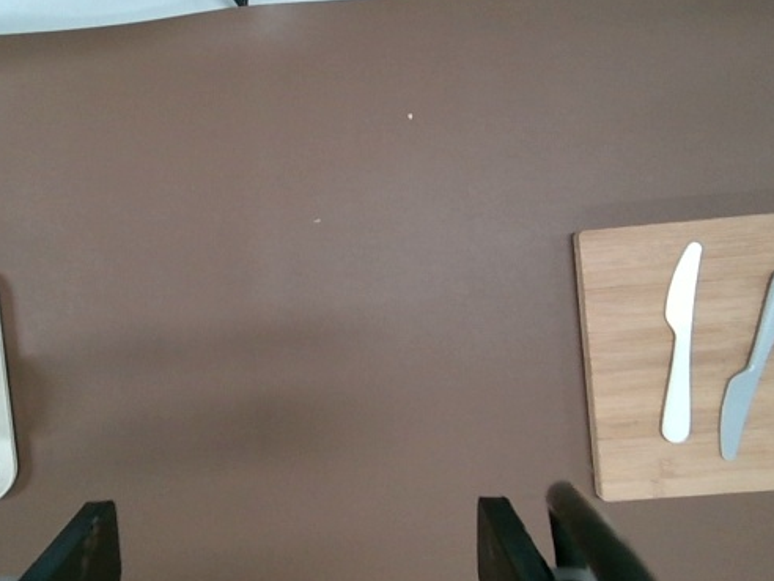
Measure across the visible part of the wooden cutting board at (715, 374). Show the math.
Physical span ~ 23.5 cm
Opposite edges: (705, 221), (723, 491)
Apparent span = sqrt((723 - 705)**2 + (491 - 221)**2) = 271 px
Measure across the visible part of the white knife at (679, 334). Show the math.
Physical span ~ 17.0 cm
Opposite edges: (672, 441), (686, 247)
Apparent span = sqrt((686 - 672)**2 + (441 - 247)**2) = 195 px
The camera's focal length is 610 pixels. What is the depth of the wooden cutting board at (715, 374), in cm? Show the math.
Depth = focal length * physical span / apparent span = 610 * 23.5 / 271 = 52.9 cm
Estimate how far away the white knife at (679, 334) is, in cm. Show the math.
Depth = focal length * physical span / apparent span = 610 * 17.0 / 195 = 53.2 cm
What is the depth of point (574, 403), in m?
0.54
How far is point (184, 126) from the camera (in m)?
0.56
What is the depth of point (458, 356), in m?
0.55
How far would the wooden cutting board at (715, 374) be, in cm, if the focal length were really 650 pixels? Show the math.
Depth = focal length * physical span / apparent span = 650 * 23.5 / 271 = 56.4 cm
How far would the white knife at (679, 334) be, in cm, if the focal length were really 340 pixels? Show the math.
Depth = focal length * physical span / apparent span = 340 * 17.0 / 195 = 29.6 cm
